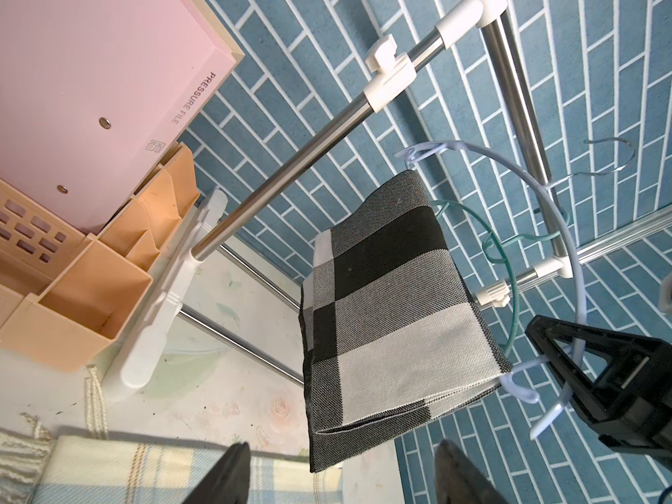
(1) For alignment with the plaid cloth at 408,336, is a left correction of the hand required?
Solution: No
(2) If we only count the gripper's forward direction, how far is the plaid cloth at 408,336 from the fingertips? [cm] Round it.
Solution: 19 cm
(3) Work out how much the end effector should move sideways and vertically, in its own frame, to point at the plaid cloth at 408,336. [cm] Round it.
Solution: 7 cm right / 10 cm down
